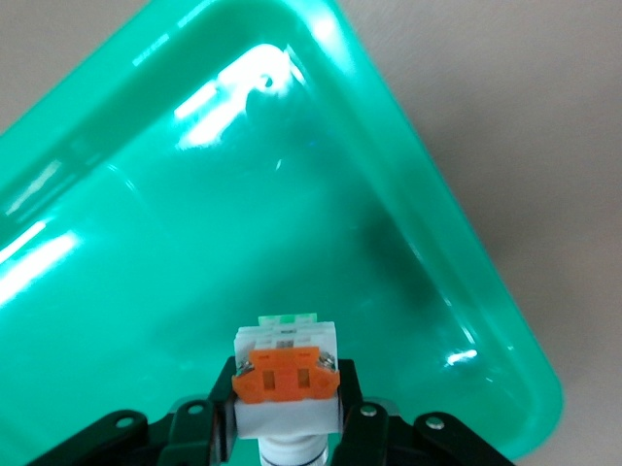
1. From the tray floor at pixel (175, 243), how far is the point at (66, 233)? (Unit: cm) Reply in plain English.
approx 5.4 centimetres
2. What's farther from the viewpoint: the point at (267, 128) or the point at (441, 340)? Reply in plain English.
The point at (441, 340) is more distant.
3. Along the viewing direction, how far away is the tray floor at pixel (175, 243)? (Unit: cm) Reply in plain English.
Looks like 18.7 centimetres.
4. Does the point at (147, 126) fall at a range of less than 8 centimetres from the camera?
nope
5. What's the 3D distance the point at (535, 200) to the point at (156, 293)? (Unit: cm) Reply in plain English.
Approximately 19.4 centimetres.
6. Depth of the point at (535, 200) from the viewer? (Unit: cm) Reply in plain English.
Roughly 17.9 centimetres from the viewpoint.
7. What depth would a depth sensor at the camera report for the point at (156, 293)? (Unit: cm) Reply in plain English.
It's about 19.6 centimetres away.
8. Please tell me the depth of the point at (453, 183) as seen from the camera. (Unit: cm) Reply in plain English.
17.7 centimetres.
